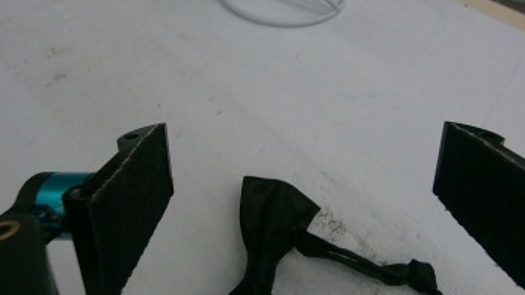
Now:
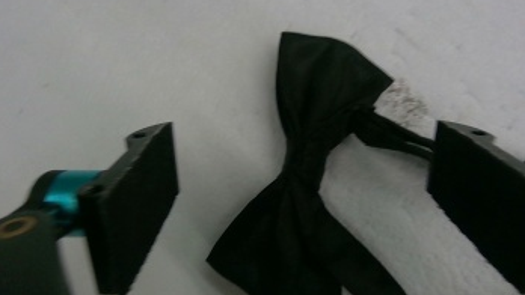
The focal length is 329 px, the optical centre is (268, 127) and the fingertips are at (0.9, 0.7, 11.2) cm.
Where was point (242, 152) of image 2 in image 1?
[215, 265]
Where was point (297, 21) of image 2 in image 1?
[255, 167]
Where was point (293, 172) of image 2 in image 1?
[252, 276]
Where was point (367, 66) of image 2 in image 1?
[302, 199]
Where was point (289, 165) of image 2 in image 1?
[249, 271]
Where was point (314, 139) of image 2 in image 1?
[267, 251]
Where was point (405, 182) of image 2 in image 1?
[333, 284]
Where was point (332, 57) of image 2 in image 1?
[278, 193]
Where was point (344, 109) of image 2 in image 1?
[287, 229]
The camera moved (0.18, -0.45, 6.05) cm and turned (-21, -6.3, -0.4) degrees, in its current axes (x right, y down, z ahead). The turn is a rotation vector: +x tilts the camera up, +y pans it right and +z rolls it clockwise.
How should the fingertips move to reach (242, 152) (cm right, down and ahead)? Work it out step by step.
Same point in image 1: (215, 265)
Lens distortion: small, but the point shifts too little to triangulate reliably
Estimated depth ~ 13.1 cm
Right of the camera = (x - centre x) * depth / focal length = (242 - 268) * 13.1 / 329 = -1.0 cm
Down from the camera = (y - centre y) * depth / focal length = (152 - 127) * 13.1 / 329 = 1.0 cm
Offset = (right, down, depth) - fingertips = (-1.0, 1.0, 13.1) - (0.9, 0.7, 11.2) = (-1.9, 0.3, 1.9) cm
Is that point where the fingertips would close? no
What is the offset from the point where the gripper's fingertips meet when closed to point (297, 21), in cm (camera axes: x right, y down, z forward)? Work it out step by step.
Same point in image 1: (255, 167)
Lens distortion: small
With the camera's turn undone = (255, 167) rotated by (21, 6.3, 0.4) degrees = (292, 44)
Parallax in y = 44 - 21 = 23 px
Pixels from centre = 44 - 127 = -83 px
Depth = (focal length * move down - pixels from centre * move ahead) / parallax = (329 * (-0.45) - (-83) * 6.05) / 23 = (-148.05 - (-502.15)) / 23 = 354.1 / 23 = 15.4 cm
Right of the camera = (x - centre x) * depth / focal length = (297 - 268) * 15.4 / 329 = 1.4 cm
Down from the camera = (y - centre y) * depth / focal length = (21 - 127) * 15.4 / 329 = -5.0 cm
Offset = (right, down, depth) - fingertips = (1.4, -5.0, 15.4) - (0.9, 0.7, 11.2) = (0.5, -5.7, 4.2) cm
Is that point where the fingertips would close? no
